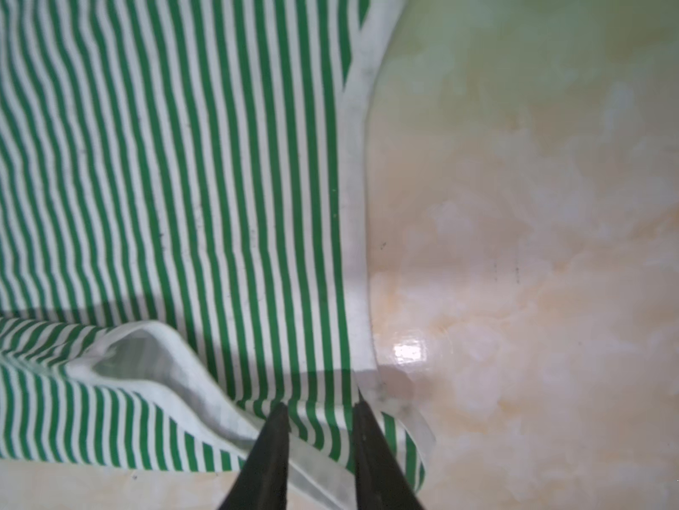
fingertip move to the striped cloth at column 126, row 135 (inches; count right and up and forward as positive)	(-3.7, 2.9, 3.7)
